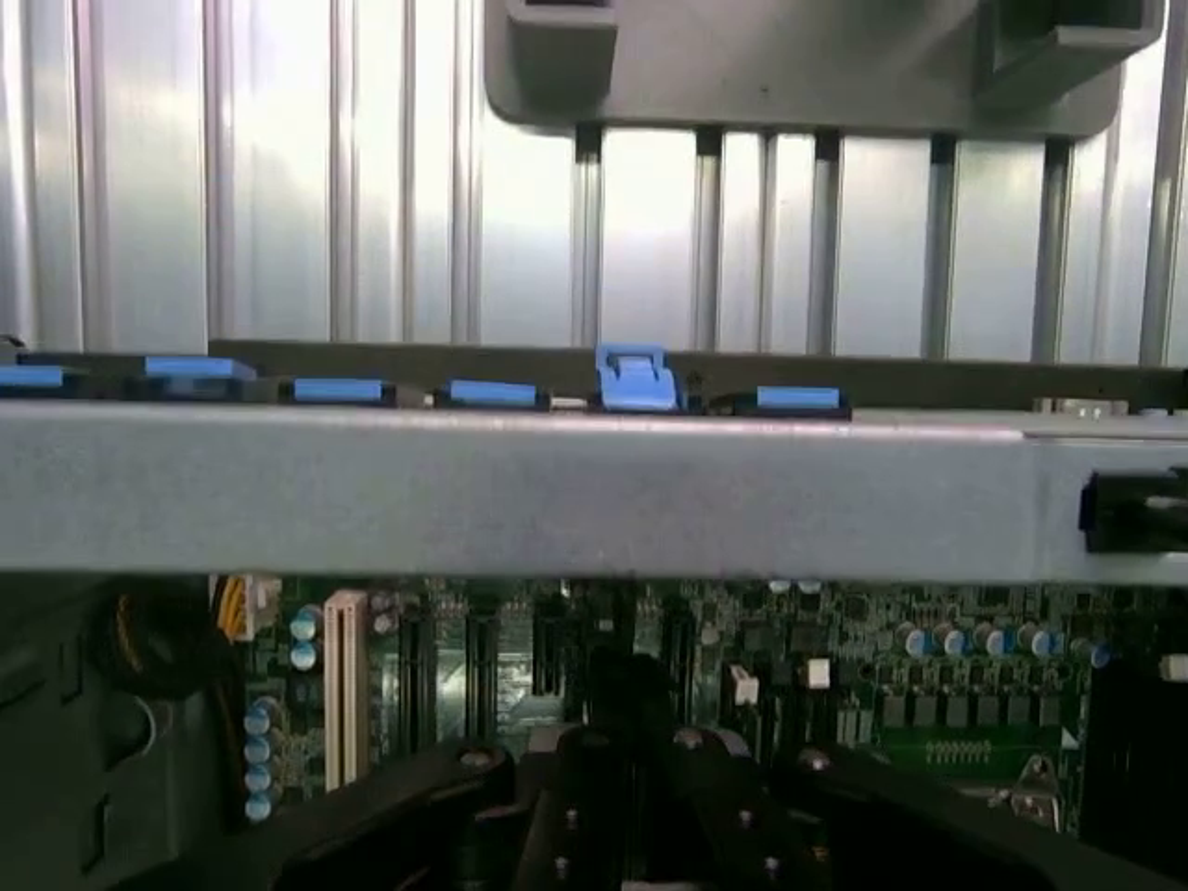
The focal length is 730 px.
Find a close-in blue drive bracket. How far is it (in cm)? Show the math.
Location: (637, 381)
Edge pixels: (600, 378), (674, 378)
Span in the image = 674 - 600 = 74 px
Actual span ≈ 1.1 cm
Depth = focal length * actual span / span in the image = 730 * 1.1 / 74 = 10.9 cm
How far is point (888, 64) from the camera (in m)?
0.235
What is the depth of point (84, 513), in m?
0.072
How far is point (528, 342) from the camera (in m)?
0.241
